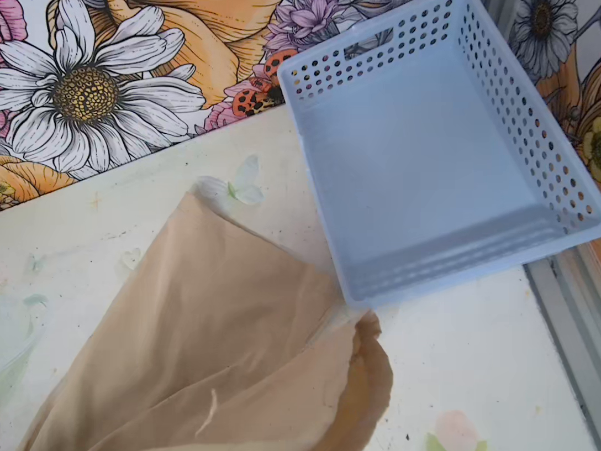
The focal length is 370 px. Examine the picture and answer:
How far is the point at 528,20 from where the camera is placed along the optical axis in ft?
1.74

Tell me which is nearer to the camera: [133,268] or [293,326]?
[293,326]

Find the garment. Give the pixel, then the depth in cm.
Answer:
[162,362], 48.8 cm

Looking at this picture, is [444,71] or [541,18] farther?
[444,71]

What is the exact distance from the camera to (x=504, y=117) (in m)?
0.50

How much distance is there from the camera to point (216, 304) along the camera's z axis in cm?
50.4

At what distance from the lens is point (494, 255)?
0.46 m

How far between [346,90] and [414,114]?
0.346 feet

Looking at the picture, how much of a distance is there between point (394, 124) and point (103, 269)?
0.49 meters

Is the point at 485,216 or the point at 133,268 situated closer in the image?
the point at 485,216

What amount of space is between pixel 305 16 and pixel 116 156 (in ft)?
1.23

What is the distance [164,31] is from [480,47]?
1.302ft

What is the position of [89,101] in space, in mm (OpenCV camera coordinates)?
(-313, -166, 547)

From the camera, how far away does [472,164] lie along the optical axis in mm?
506

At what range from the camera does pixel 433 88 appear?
22.15 inches

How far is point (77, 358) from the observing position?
0.50m

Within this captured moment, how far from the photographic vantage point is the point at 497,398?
39.7 centimetres

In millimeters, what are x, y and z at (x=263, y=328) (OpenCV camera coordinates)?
(-50, 130, 477)
